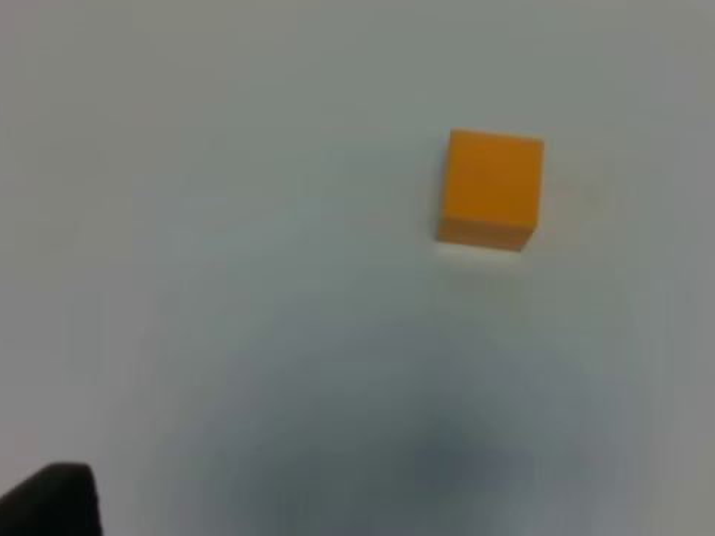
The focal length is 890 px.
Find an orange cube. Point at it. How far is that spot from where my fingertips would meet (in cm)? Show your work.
Where the fingertips would meet: pixel (447, 491), depth ≈ 12.4 cm
Orange cube: pixel (495, 171), depth ≈ 37.0 cm
Forward = object depth - fingertip depth = 37.0 - 12.4 = 24.6 cm
Right of the fingertips ≈ 2.7 cm
Down from the fingertips ≈ -7.2 cm
Straight-line distance = √(forward² + right² + down²) = √(24.6² + 2.7² + (-7.2)²) = 25.8 cm
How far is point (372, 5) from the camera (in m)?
0.42
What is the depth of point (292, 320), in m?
0.38
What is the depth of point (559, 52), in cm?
42.1
